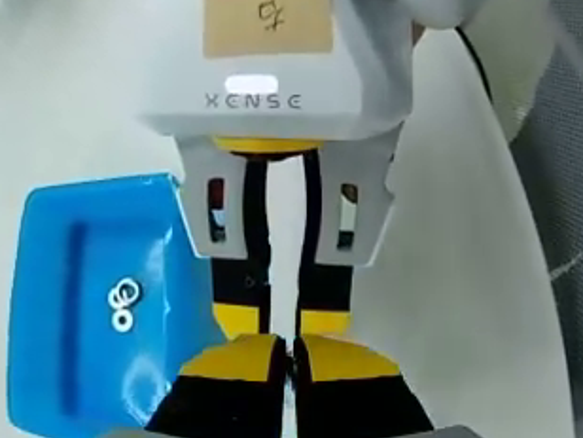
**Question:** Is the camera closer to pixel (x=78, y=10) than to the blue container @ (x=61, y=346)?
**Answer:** no

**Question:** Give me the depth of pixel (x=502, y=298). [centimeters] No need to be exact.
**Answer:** 24 centimeters

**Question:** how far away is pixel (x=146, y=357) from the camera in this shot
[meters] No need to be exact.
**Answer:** 0.25 meters

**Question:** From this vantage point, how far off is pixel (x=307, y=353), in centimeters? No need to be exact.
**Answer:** 11 centimeters

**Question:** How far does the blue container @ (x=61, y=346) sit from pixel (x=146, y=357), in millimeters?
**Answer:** 69 millimeters

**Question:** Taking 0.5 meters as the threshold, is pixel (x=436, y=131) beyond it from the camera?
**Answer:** no

